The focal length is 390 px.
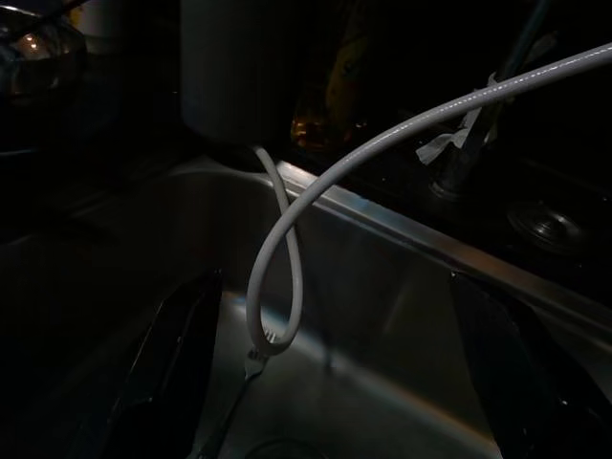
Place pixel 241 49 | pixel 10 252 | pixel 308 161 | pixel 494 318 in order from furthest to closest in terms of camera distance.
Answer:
1. pixel 308 161
2. pixel 241 49
3. pixel 10 252
4. pixel 494 318

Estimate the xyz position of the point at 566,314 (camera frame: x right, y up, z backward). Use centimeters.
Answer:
(21.7, -7.4, -31.5)

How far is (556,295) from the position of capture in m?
0.32

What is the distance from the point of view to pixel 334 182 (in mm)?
271

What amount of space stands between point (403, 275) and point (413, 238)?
0.04m

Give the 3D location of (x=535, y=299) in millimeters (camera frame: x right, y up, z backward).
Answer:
(196, -63, -322)

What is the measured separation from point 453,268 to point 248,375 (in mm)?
254

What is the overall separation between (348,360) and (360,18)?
355mm

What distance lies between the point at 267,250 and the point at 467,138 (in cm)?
19.3

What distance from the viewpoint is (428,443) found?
1.304 feet

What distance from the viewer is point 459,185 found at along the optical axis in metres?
0.37

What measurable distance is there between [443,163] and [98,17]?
17.80 inches

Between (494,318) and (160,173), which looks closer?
(494,318)

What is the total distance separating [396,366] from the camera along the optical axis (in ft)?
1.37

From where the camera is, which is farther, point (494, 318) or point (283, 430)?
point (283, 430)

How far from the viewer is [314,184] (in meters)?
0.27

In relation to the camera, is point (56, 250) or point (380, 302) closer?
point (56, 250)

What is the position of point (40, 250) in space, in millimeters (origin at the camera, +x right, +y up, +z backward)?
(-200, -19, -289)

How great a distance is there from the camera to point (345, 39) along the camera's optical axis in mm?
351

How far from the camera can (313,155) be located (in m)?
0.42

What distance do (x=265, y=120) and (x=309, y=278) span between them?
174 millimetres

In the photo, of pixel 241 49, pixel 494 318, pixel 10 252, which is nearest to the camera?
pixel 494 318

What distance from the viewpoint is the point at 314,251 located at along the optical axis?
40.4cm
